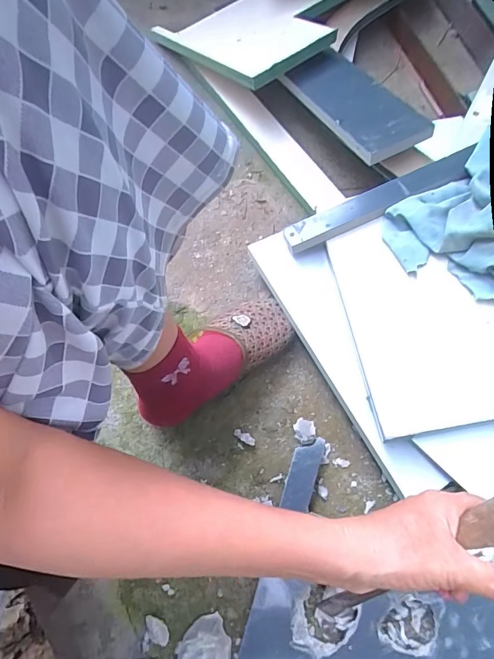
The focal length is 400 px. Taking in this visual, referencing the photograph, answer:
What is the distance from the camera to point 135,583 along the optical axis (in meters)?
0.428

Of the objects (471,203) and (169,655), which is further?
(471,203)

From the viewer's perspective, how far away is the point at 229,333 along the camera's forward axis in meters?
0.472

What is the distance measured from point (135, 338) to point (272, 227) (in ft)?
1.189

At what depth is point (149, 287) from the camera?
0.271m

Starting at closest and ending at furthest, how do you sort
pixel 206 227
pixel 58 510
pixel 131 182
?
pixel 58 510 → pixel 131 182 → pixel 206 227

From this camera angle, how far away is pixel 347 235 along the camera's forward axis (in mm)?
515

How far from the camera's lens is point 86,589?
1.389ft

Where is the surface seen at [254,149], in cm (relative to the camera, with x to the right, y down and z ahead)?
(1.3, -29.8, 66.8)

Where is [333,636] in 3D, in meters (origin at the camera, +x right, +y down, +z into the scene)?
(0.086, 0.302, 0.397)

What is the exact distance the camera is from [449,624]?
0.386m

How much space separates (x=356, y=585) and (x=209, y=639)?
0.236m

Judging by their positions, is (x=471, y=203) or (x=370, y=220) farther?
(x=370, y=220)

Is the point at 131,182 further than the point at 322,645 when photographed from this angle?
No

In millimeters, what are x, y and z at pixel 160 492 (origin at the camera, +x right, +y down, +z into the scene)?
(-51, 96, 239)

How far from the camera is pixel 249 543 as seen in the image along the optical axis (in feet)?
0.783

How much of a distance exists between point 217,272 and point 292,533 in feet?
1.301

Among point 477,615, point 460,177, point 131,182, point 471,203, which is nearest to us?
point 131,182

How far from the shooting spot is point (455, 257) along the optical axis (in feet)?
1.487

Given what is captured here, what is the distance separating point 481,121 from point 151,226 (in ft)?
1.826

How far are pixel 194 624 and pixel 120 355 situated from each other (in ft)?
0.964

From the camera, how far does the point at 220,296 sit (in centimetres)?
55.9

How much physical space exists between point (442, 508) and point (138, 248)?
0.852 ft
